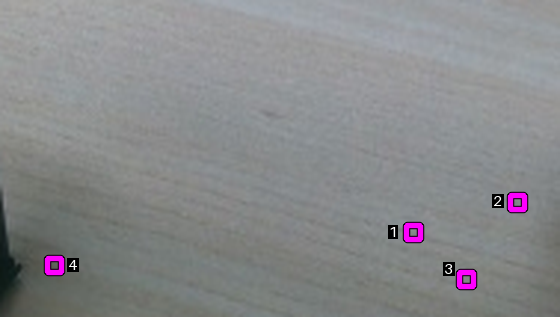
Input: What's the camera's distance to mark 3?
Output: In camera coordinates, mark 3 has a depth of 9.8 centimetres.
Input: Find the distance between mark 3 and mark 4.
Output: Straight-line distance, mark 3 to mark 4: 6.1 centimetres.
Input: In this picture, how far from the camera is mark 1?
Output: The picture puts mark 1 at a depth of 10.0 centimetres.
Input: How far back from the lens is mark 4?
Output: From where the picture was taken, mark 4 is about 9.6 centimetres away.
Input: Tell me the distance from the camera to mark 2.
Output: Mark 2 has a depth from the camera of 10.2 centimetres.
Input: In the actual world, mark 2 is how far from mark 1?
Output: The distance separating mark 2 and mark 1 is roughly 1.7 centimetres.
